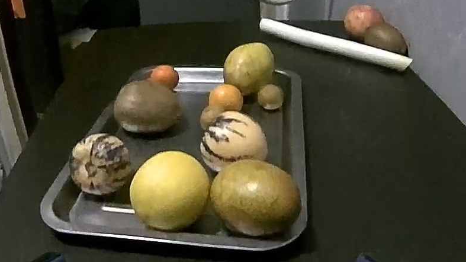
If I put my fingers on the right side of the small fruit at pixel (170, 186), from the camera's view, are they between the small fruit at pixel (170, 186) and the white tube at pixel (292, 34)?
yes
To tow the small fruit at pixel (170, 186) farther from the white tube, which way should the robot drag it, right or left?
left
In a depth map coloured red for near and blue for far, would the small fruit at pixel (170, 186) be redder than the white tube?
yes
